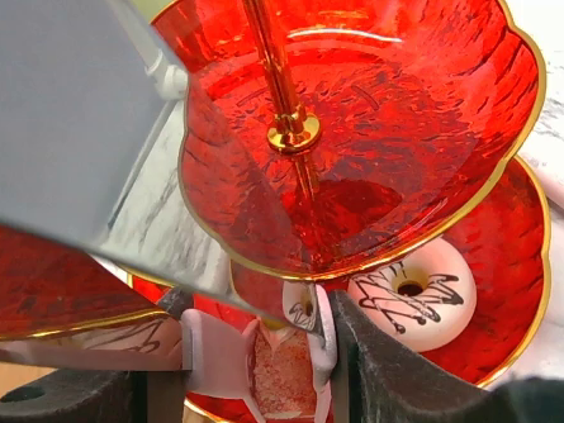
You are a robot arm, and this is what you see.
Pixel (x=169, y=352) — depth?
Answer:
It's roughly 10.2 cm from the lens.
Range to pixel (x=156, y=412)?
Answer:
The camera is 9.9 cm from pixel (x=156, y=412).
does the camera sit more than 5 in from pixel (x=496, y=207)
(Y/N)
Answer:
Y
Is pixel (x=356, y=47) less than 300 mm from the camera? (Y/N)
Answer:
Y
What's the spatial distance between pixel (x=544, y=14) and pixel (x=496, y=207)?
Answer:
It's about 21.6 cm.
